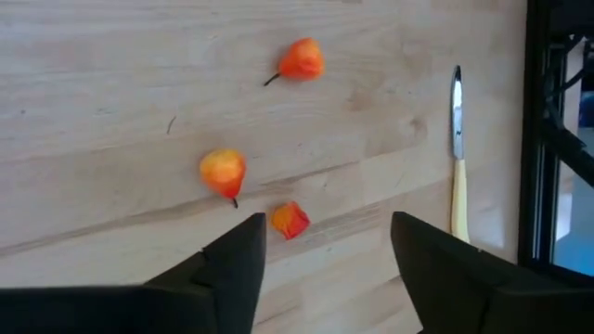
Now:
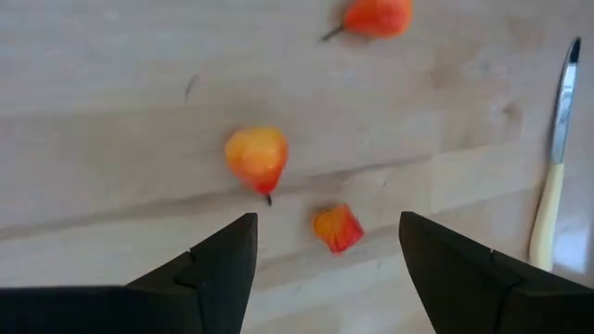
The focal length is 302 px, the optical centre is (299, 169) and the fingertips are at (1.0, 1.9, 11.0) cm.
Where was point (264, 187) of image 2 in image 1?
[230, 194]
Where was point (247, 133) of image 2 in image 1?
[215, 153]
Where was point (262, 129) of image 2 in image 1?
[226, 150]
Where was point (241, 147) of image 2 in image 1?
[211, 164]
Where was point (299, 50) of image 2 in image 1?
[248, 93]
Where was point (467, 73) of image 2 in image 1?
[377, 98]
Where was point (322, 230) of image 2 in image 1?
[277, 223]
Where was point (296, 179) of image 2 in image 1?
[253, 186]
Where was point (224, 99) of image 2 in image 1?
[196, 132]
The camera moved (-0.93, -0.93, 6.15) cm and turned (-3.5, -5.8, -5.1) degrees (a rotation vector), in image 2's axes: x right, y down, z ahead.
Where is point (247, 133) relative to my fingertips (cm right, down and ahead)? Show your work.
Same point in image 1: (215, 153)
Lens distortion: small
Corrected for the turn = (215, 153) rotated by (3.5, 5.8, 5.1) degrees = (249, 129)
Shift in y = 129 − 133 = -4 px, too small to triangulate
Depth ≈ 14.7 cm
Right of the camera = (x − centre x) × depth ÷ focal length = (247 − 299) × 14.7 ÷ 302 = -2.5 cm
Down from the camera = (y − centre y) × depth ÷ focal length = (133 − 169) × 14.7 ÷ 302 = -1.8 cm
From the fingertips = (right, down, depth) − fingertips = (-2.5, -1.8, 14.7) − (1.0, 1.9, 11.0) = (-3.5, -3.7, 3.7) cm
Would closing now pinch that exact spot? no
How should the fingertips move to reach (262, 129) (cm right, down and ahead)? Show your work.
Same point in image 1: (226, 150)
Lens distortion: small
Corrected for the turn = (226, 150) rotated by (3.5, 5.8, 5.1) degrees = (260, 127)
Shift in x = 260 − 262 = -2 px, too small to triangulate
Depth ≈ 14.9 cm
Right of the camera = (x − centre x) × depth ÷ focal length = (262 − 299) × 14.9 ÷ 302 = -1.8 cm
Down from the camera = (y − centre y) × depth ÷ focal length = (129 − 169) × 14.9 ÷ 302 = -2.0 cm
From the fingertips = (right, down, depth) − fingertips = (-1.8, -2.0, 14.9) − (1.0, 1.9, 11.0) = (-2.8, -3.9, 3.9) cm
Would closing now pinch that exact spot? no
